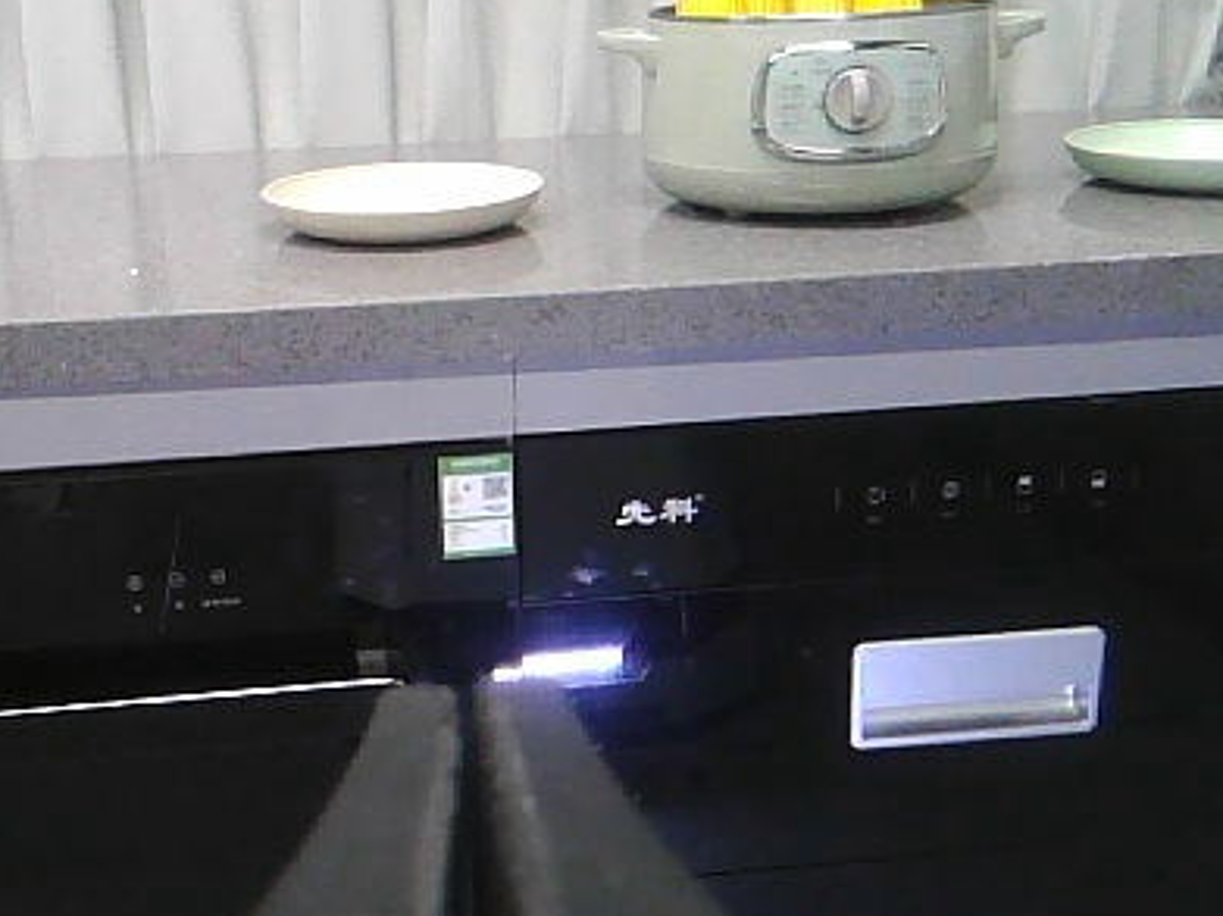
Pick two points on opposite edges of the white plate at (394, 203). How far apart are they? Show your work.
Real size ≈ 17.4 cm
Endpoints: (267, 203), (530, 203)
Size in the image = 530 - 267 = 263 px
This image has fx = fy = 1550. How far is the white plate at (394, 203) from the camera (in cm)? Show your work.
Depth = focal length * real size / size in the image = 1550 * 17.4 / 263 = 102.5 cm
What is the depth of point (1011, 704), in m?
1.005
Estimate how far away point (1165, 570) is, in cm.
98.5
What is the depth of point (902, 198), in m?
1.007
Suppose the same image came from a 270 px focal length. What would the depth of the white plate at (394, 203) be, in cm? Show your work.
Depth = focal length * real size / size in the image = 270 * 17.4 / 263 = 17.9 cm
